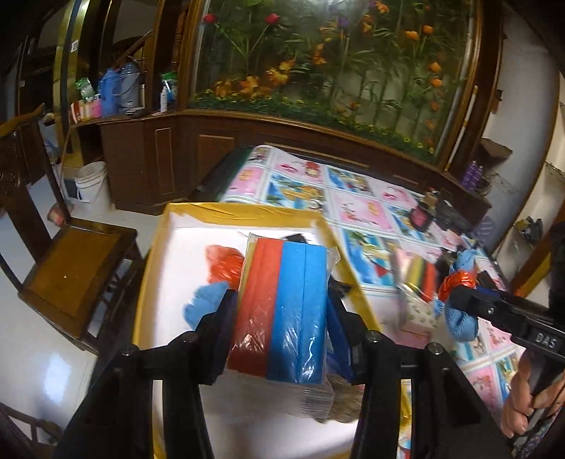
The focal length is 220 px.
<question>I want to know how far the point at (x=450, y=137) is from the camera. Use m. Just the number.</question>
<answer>1.08</answer>
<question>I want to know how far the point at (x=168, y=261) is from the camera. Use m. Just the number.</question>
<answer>0.25</answer>
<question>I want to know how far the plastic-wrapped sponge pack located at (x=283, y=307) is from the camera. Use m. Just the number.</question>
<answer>0.11</answer>
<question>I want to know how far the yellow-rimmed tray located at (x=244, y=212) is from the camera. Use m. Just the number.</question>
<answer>0.31</answer>
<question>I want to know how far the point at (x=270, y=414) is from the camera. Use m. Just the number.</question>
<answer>0.14</answer>
